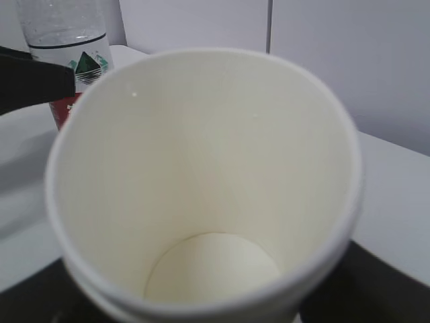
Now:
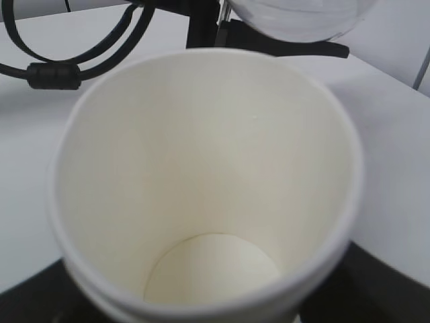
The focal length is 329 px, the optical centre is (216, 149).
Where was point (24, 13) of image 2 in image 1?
out of view
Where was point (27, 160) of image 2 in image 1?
out of view
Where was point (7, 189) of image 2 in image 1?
out of view
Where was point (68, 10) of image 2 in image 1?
out of view
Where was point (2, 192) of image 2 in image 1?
out of view
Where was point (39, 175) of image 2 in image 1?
out of view
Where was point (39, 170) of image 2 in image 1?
out of view
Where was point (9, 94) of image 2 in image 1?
out of view
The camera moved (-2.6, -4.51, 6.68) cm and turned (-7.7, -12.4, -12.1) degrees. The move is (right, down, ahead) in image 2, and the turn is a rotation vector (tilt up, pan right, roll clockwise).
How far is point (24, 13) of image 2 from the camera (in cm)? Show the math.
Match in image 1: out of view, so can't triangulate
Estimated depth ≈ 59.1 cm
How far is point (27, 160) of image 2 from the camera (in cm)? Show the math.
Match in image 1: out of view, so can't triangulate
Estimated depth ≈ 28.9 cm
